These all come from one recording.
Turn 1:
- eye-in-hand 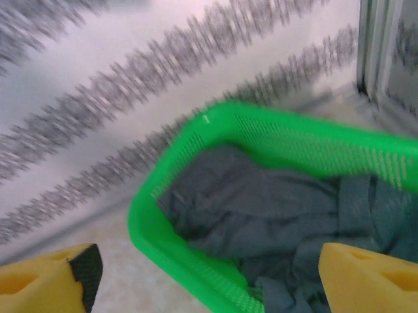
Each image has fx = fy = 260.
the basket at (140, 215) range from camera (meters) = 0.384
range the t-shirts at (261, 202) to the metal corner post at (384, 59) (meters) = 0.319
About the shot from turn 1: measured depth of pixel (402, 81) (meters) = 0.421
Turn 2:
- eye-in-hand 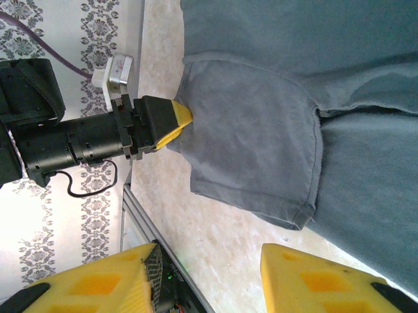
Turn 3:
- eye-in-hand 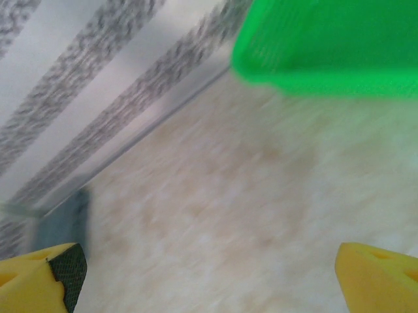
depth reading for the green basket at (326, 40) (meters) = 0.403
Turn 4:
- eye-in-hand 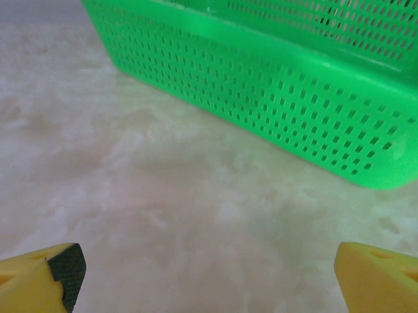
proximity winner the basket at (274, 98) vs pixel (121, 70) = basket at (274, 98)
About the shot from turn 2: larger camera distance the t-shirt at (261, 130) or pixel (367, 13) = t-shirt at (261, 130)
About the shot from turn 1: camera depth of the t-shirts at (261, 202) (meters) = 0.367
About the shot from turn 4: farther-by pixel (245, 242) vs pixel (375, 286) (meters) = 0.091
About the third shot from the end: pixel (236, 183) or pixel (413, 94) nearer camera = pixel (413, 94)
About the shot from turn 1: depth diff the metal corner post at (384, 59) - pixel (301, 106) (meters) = -0.077
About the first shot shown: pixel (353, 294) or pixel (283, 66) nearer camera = pixel (353, 294)
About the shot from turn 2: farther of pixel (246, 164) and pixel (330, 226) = pixel (246, 164)
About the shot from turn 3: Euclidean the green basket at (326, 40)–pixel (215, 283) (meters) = 0.411
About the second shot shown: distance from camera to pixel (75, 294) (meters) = 0.061
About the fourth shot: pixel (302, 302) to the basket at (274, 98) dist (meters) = 0.123
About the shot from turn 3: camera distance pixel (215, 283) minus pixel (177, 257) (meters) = -0.060
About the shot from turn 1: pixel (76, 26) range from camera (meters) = 0.304
